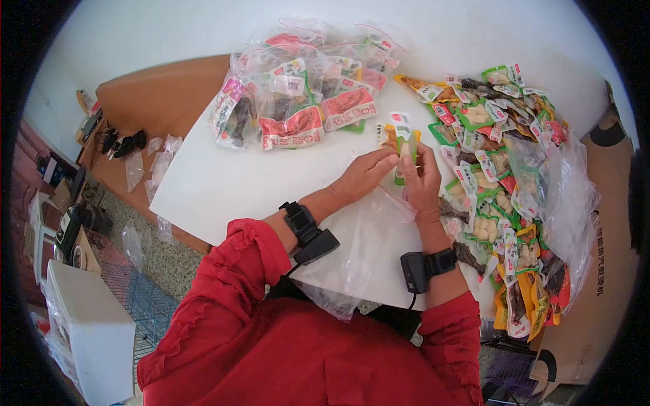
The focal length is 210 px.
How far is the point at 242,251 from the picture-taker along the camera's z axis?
0.878 ft

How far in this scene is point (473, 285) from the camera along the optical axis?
1.040 ft

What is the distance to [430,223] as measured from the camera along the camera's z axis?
30.6 cm

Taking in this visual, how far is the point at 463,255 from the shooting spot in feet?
1.082

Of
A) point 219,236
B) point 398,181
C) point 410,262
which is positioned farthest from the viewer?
point 398,181

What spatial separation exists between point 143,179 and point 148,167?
0.084 metres

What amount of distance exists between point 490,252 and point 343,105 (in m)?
0.455

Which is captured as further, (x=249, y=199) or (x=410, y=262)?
(x=249, y=199)

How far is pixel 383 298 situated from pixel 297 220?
0.621 feet

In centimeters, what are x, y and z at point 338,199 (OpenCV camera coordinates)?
(1.6, -0.6, 31.8)

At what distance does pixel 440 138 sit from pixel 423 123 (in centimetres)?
5.7

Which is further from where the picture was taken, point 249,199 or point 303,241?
point 249,199

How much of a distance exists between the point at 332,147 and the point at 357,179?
0.126 m

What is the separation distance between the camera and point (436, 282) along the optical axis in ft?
0.968

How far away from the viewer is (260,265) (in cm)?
28.4

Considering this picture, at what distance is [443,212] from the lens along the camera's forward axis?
359 millimetres

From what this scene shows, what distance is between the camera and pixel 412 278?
29.8cm

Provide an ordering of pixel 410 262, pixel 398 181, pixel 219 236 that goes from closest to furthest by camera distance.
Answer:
pixel 410 262
pixel 219 236
pixel 398 181

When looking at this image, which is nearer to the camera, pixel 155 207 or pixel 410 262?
pixel 410 262

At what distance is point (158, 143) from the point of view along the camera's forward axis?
3.025 ft

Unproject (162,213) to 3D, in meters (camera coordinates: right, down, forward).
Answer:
(-0.367, 0.023, 0.353)

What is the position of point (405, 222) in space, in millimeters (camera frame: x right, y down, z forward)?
(143, 36, 364)

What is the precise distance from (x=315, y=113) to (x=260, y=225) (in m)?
0.239
